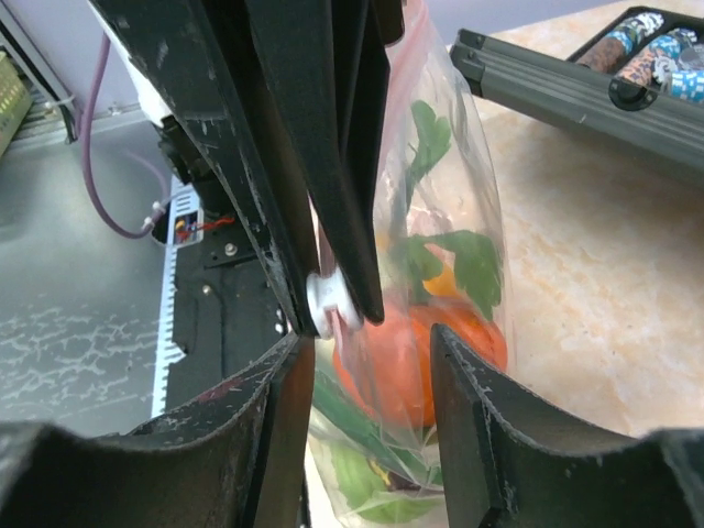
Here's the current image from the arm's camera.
- Please tell me the depth of the surface at (691, 216) as seen from the camera. (Unit: mm) Answer in JSON.
- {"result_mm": 459}
- Estimate the real-world distance between the surface at (691, 216) and the surface at (130, 502). (Unit: mm) Answer in JSON.
- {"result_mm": 559}
- I'd like to know the distance between the surface at (461, 413) and the surface at (584, 315). (Unit: mm) Answer in JSON.
- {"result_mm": 386}
- Compute the depth of the surface at (699, 208) in camera coordinates. (Unit: mm) Answer in JSON.
- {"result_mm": 463}
- What's the as-the-crow-flies distance from the surface at (594, 249) to the surface at (699, 208) in mm? Answer in JSON.
- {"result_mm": 123}
- Of the two, the surface at (615, 196) and the surface at (584, 315), which one is farther back? Answer in JSON.
- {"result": "surface at (615, 196)"}
- At what distance from the camera does the surface at (130, 502) appear in mm? Answer in JSON.
- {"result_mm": 42}
